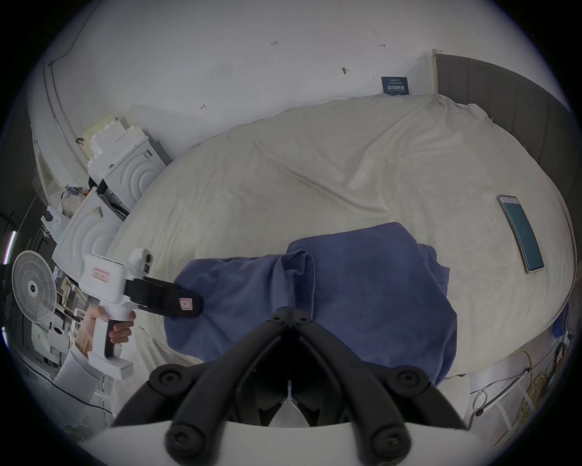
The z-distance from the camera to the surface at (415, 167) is 274 millimeters.
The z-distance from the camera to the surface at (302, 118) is 648 millimeters.
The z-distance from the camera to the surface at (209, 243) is 326 millimeters.
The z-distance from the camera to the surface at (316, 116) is 613 millimeters.
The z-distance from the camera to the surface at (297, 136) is 507 millimeters.
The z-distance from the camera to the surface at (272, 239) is 279 millimeters.
